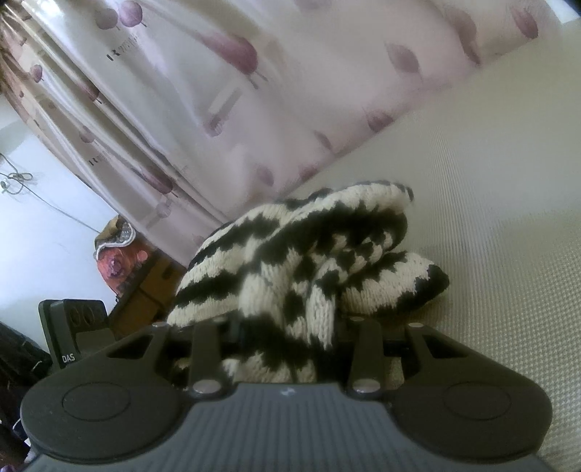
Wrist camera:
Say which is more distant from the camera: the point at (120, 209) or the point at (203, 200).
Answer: the point at (120, 209)
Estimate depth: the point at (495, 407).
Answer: 4.1 cm
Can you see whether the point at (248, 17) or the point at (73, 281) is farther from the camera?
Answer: the point at (73, 281)
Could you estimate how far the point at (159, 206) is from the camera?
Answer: 112.8 cm
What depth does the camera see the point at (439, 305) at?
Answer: 15.9 cm
